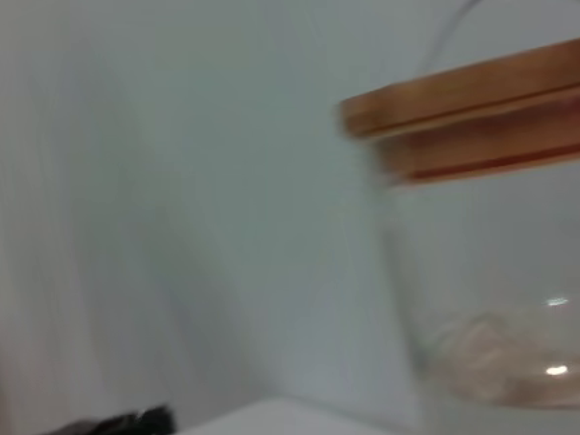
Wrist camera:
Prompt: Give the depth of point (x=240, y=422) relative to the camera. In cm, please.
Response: 92.8 centimeters

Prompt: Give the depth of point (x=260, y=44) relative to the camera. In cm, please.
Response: 84.4 centimeters

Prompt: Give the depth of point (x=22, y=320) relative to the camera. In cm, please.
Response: 173.9 centimeters

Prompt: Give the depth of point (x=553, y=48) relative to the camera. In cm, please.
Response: 24.5 centimeters

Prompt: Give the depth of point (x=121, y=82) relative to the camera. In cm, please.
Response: 111.1 centimeters

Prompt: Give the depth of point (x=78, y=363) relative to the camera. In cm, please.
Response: 152.9 centimeters

